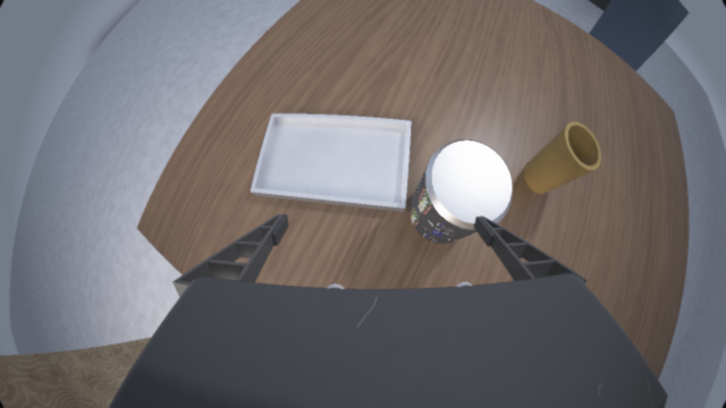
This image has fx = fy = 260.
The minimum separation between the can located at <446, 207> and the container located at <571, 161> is 0.089 m.
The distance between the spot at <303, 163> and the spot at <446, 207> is 0.192 m.
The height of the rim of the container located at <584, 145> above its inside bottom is 0.097 m.
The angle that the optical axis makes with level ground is 75°.
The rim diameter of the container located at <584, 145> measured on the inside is 0.048 m.
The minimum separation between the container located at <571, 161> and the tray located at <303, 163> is 0.158 m.
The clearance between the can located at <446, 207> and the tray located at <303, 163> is 0.006 m.
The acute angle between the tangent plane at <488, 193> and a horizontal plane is 0°.
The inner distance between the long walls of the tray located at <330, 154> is 0.100 m.
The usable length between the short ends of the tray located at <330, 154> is 0.172 m.
